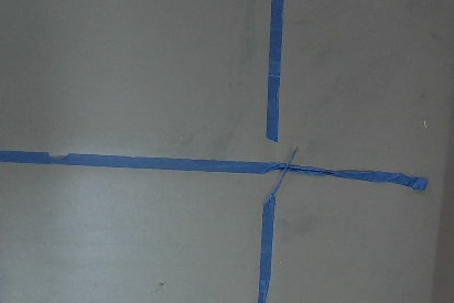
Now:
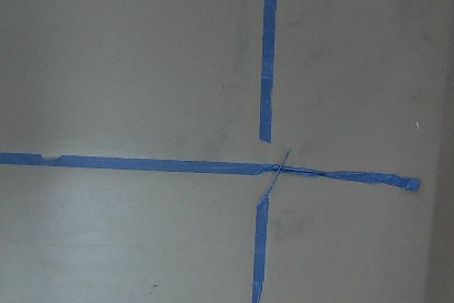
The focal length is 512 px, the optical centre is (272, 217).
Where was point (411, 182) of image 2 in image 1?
[419, 181]
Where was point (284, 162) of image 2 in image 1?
[291, 161]
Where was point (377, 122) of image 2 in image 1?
[384, 121]
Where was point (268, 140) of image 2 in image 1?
[275, 139]
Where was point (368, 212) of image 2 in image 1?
[375, 211]
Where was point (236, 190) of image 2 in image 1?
[243, 188]
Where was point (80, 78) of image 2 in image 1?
[88, 77]
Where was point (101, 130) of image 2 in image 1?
[109, 129]
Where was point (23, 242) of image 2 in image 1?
[31, 241]
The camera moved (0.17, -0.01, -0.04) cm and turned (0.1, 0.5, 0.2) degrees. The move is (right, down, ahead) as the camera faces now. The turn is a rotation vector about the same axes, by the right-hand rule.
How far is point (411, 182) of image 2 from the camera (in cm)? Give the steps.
In image 1: (419, 181)
Lens distortion: small
Without the rotation = (419, 181) rotated by (-0.1, -0.5, -0.2) degrees = (414, 181)
Parallax in x = 414 − 411 = 3 px, too small to triangulate
Estimated depth ≈ 43.6 cm
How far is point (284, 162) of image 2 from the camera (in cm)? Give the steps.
In image 1: (291, 161)
Lens distortion: small
Without the rotation = (291, 161) rotated by (-0.1, -0.5, -0.2) degrees = (286, 162)
Parallax in x = 286 − 284 = 2 px, too small to triangulate
Estimated depth ≈ 43.4 cm
